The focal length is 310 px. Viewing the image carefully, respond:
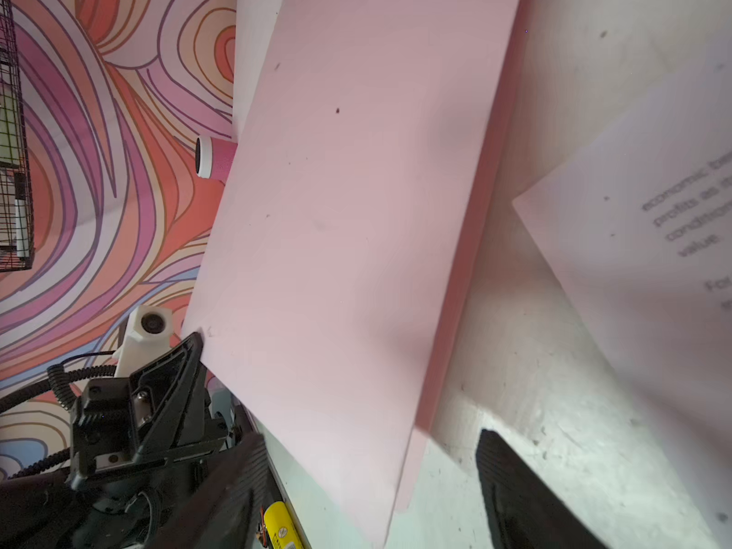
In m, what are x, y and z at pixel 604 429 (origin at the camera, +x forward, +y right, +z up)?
(0.108, 0.083, -0.051)

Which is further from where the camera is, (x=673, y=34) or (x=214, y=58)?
(x=214, y=58)

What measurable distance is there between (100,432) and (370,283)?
0.801 feet

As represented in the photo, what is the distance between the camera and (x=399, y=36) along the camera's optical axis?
14.9 centimetres

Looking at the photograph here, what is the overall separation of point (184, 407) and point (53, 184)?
499 millimetres

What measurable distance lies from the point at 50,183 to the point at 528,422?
0.70 m

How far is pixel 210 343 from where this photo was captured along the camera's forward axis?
0.748ft

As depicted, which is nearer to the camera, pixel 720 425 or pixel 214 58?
pixel 720 425

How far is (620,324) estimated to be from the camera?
103mm

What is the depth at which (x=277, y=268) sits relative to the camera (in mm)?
186

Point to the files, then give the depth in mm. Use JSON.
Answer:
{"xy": [705, 238], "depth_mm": 87}

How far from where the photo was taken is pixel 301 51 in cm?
21.1

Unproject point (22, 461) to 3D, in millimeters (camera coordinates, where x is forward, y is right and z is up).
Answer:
(546, -607, -309)

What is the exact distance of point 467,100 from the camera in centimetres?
12.0

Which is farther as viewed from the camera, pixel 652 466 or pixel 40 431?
pixel 40 431

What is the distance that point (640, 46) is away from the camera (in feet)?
0.32

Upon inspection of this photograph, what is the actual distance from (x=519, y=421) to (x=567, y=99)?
12.1 centimetres

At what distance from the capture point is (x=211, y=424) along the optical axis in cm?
26.6
